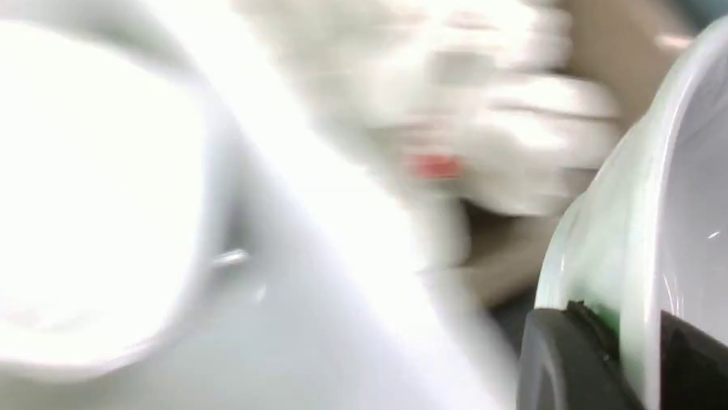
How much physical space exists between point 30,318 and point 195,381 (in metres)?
0.112

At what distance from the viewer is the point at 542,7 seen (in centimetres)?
37.3

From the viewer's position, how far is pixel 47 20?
38.2cm

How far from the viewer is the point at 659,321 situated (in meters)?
0.101

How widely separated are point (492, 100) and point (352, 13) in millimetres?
79

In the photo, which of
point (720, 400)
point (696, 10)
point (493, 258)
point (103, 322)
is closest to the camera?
point (720, 400)

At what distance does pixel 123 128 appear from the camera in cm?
29.3

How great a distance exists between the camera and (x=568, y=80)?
0.380 metres

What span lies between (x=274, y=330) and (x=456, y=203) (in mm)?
111

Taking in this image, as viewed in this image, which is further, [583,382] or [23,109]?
[23,109]

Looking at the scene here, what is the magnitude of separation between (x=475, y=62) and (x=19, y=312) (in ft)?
0.740

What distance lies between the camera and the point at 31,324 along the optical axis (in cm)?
25.8

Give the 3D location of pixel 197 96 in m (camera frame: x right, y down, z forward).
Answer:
(-0.069, -0.045, 0.299)

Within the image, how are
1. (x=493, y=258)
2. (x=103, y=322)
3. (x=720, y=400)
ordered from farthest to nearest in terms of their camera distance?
1. (x=493, y=258)
2. (x=103, y=322)
3. (x=720, y=400)

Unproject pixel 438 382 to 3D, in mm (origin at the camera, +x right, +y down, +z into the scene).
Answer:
(28, 66, 279)

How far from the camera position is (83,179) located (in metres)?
0.285

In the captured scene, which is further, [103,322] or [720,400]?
[103,322]

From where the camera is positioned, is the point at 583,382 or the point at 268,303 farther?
the point at 268,303

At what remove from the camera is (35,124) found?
0.283 metres

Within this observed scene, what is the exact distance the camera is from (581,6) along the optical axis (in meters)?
0.420

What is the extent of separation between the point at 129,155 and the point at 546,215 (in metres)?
0.209

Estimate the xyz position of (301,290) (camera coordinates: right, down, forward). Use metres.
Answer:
(-0.032, 0.044, 0.373)

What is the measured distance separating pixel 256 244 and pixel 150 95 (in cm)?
11.1
